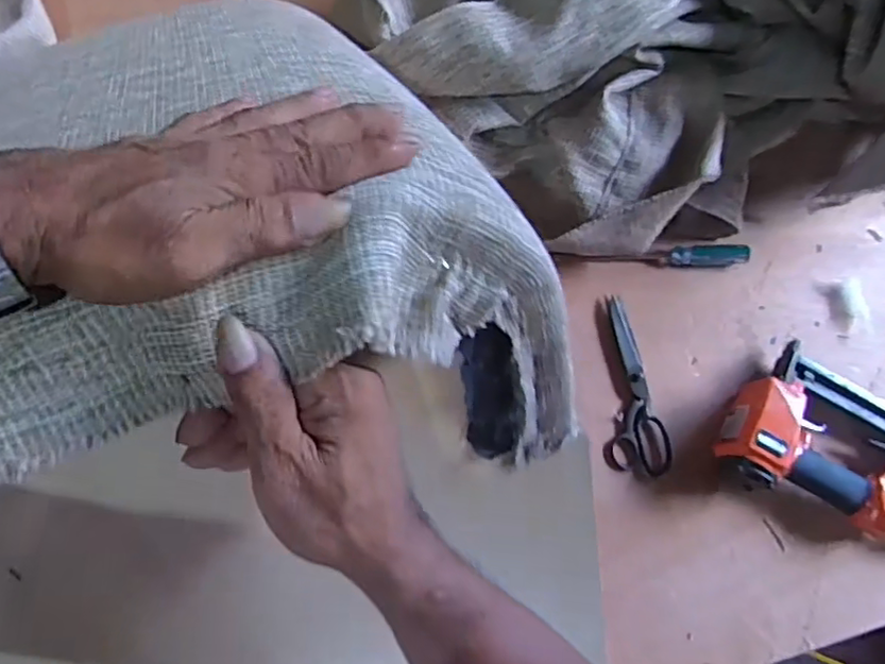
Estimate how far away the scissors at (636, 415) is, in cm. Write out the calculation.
Opposite edges: (617, 297), (620, 472)
Physical span across the view ≈ 18.7 cm
Span in pixels = sqrt((620 - 617)^2 + (472 - 297)^2) = 175 px
Focal length ≈ 650 px
Depth = focal length * physical span / span in pixels = 650 * 18.7 / 175 = 69.5 cm
